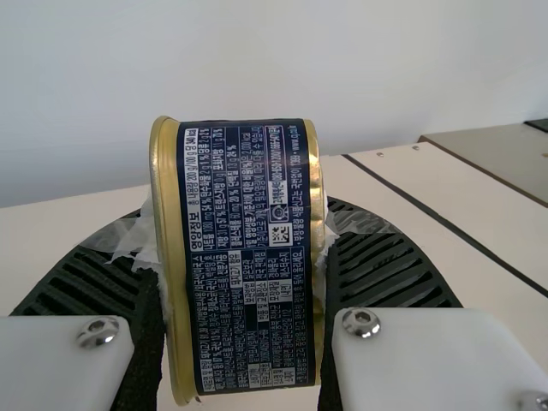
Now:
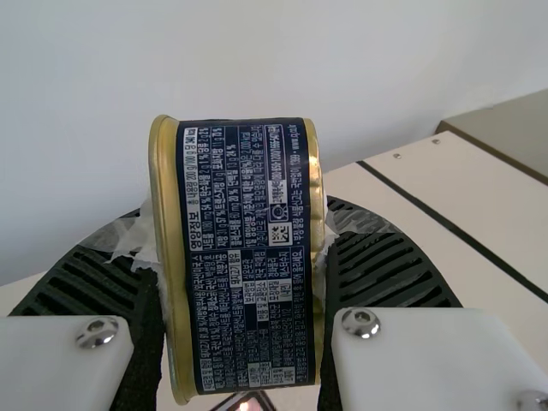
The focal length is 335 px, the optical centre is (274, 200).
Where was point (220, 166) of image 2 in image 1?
moved
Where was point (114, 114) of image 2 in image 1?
[119, 61]
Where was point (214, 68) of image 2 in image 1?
[216, 35]
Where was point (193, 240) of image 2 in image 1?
moved
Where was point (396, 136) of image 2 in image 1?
[380, 141]
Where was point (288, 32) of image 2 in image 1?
[286, 14]
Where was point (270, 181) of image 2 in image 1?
moved
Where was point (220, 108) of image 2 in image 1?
[218, 76]
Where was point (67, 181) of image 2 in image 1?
[64, 122]
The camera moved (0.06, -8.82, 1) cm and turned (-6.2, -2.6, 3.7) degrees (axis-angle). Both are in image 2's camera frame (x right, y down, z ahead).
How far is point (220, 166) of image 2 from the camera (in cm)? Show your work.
Match in image 1: it moved, so can't triangulate
Depth by eye ≈ 9.3 cm
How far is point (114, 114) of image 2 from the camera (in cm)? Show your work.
Match in image 1: (119, 61)
Lens distortion: small
Corrected for the turn = (119, 61) rotated by (6.2, 2.6, -3.7) degrees = (120, 30)
Shift in y = 30 − 114 = -84 px
Pixels from centre = 30 − 200 = -170 px
Depth = (focal length × move down − pixels from centre × move ahead) / shift = (335 × (-8.82) − (-170) × 1) / (-84) = (-2954.7 − (-170)) / (-84) = -2784.7 / (-84) = 33.2 cm
